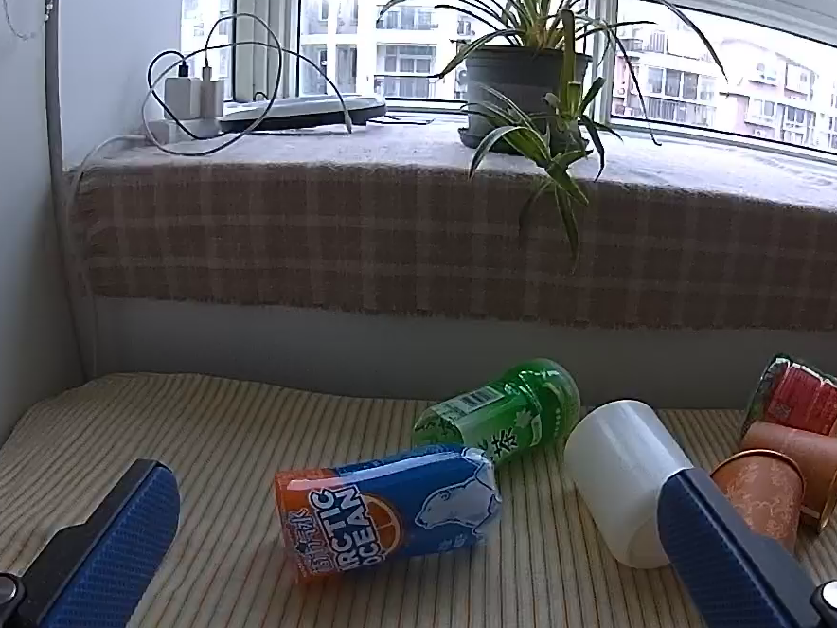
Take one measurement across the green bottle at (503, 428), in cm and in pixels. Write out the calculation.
Actual size ~ 5.5 cm
Edge pixels: (482, 385), (515, 454)
Apparent size = sqrt((515 - 482)**2 + (454 - 385)**2) = 76 px
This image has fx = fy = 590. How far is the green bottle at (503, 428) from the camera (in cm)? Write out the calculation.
Depth = focal length * actual size / apparent size = 590 * 5.5 / 76 = 42.7 cm
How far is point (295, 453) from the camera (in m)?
0.427
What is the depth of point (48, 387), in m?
0.512
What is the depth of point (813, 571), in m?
0.298
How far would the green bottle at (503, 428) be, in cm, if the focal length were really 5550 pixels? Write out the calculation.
Depth = focal length * actual size / apparent size = 5550 * 5.5 / 76 = 401.6 cm
